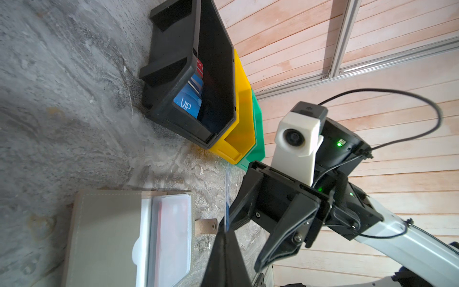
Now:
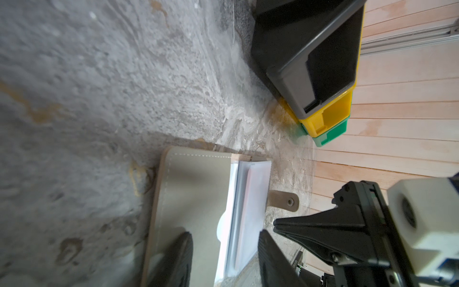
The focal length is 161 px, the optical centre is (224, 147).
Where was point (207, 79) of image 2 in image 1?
[106, 144]
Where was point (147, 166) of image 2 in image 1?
[47, 216]
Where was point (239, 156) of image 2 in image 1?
[151, 192]
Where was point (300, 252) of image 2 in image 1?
[261, 274]
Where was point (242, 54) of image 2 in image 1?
[143, 120]
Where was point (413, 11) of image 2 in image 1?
[295, 67]
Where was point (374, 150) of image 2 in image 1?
hidden
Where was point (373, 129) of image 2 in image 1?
hidden
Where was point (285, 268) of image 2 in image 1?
on the gripper
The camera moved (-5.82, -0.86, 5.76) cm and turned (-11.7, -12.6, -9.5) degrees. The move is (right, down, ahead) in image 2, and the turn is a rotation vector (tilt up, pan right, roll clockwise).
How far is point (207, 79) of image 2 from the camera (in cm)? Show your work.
In image 1: (106, 144)
Lens distortion: small
Without the rotation = (106, 144) rotated by (11.7, 12.6, 9.5) degrees = (155, 98)
Parallax in x = 155 − 207 = -52 px
Pixels from centre = 155 − 224 = -69 px
Depth = (focal length × move right − pixels from centre × move ahead) ÷ parallax = (161 × (-5.82) − (-69) × 5.76) ÷ (-52) = (-937.02 − (-397.44)) ÷ (-52) = -539.58 ÷ (-52) = 10.4 cm
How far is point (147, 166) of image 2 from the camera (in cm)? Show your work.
In image 1: (47, 216)
Lens distortion: small, but non-square pixels can throw off triangulation
Depth by eye ≈ 7.9 cm
